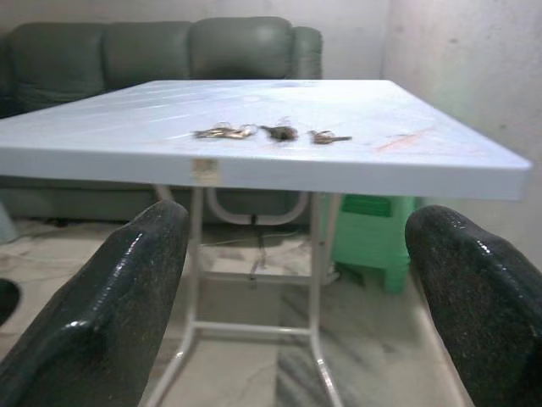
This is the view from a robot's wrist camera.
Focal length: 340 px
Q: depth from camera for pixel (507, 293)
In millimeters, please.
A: That's 62mm.
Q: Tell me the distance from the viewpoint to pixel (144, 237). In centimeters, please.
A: I'd estimate 7.3cm.
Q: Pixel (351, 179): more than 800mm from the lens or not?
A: no
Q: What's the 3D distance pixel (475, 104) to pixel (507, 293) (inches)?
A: The distance is about 41.6in.
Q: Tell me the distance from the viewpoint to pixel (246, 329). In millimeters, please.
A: The camera is 944mm from pixel (246, 329).
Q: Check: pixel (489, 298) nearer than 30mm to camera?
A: no
